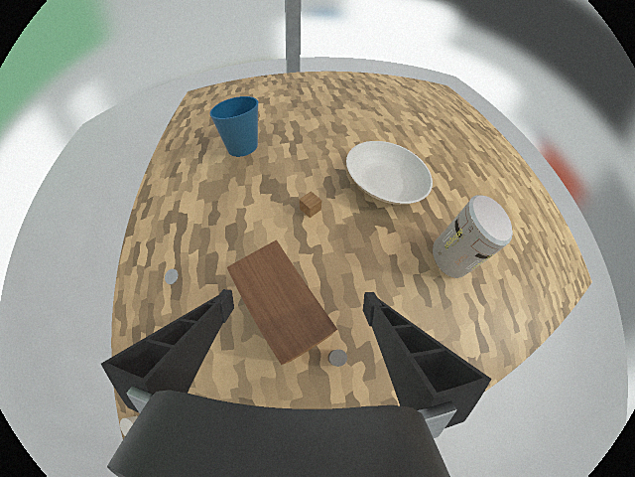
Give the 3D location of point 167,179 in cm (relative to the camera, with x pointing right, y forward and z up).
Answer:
(-30.0, 36.8, 11.8)

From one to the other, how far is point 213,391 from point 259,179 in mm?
327

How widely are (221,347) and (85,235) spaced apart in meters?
2.222

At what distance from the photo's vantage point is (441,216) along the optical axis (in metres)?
0.345

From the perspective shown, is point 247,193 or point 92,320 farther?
point 92,320

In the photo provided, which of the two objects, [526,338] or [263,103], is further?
[263,103]

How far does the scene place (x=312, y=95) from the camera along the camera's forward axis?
54.2 centimetres

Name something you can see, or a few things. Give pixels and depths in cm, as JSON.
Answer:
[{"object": "cap", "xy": [337, 358], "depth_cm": 21.7}, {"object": "coin", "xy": [171, 276], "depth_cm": 27.0}, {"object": "can", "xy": [472, 237], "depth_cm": 21.7}, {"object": "cube", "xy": [310, 204], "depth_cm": 31.4}, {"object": "bowl", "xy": [389, 172], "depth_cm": 38.4}, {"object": "cup", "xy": [237, 127], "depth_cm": 33.1}]

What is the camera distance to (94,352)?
818 mm

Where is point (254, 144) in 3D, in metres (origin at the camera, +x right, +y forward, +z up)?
(-0.121, 0.393, 0.180)

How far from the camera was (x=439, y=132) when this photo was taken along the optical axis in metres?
0.489

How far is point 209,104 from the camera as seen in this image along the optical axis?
1.717ft

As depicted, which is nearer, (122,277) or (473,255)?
(473,255)

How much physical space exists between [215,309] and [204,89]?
2.595 ft

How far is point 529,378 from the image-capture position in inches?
32.75

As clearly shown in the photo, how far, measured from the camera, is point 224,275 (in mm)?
280

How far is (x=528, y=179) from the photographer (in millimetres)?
444
